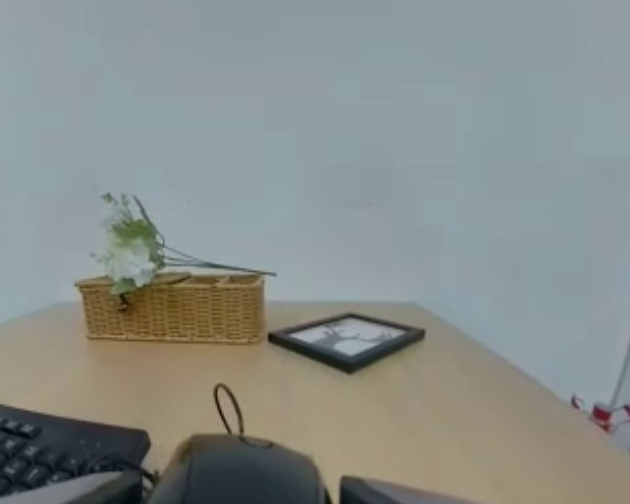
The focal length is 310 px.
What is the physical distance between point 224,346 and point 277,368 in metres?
0.100

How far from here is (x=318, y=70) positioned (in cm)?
72.2

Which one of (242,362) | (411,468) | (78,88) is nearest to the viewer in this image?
(411,468)

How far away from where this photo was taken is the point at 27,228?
26.03 inches

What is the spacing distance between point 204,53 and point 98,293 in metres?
0.638

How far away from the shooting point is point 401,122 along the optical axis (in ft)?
2.441

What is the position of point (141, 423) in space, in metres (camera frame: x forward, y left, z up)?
(0.200, 0.141, -0.140)

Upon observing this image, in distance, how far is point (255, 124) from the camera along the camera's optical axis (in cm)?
71.4

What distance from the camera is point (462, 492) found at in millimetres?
159

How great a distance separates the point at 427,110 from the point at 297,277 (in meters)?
0.508

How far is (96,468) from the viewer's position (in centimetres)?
11.3

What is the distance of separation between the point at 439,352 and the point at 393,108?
0.574 metres

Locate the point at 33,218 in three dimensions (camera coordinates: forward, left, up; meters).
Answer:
(0.663, 0.781, 0.144)

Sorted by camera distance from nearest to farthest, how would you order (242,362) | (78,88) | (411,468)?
(411,468)
(242,362)
(78,88)

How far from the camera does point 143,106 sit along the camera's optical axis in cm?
68.6

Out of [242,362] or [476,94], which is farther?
[476,94]

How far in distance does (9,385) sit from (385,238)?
2.476 ft

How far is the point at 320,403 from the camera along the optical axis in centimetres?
26.5

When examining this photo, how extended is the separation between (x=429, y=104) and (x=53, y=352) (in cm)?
92.0

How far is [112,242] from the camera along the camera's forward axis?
14.09 inches

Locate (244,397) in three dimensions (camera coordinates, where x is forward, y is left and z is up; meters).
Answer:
(0.263, 0.063, -0.137)

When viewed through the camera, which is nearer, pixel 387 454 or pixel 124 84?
pixel 387 454

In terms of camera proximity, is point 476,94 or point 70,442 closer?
point 70,442
